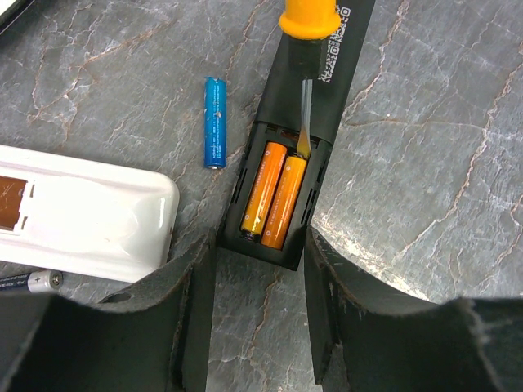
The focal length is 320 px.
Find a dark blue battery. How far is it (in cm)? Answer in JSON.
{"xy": [215, 86], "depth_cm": 15.3}
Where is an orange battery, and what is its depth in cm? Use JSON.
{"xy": [282, 208], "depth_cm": 14.4}
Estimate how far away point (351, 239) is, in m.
0.16
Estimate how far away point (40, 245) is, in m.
0.13
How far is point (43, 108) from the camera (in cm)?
15.6
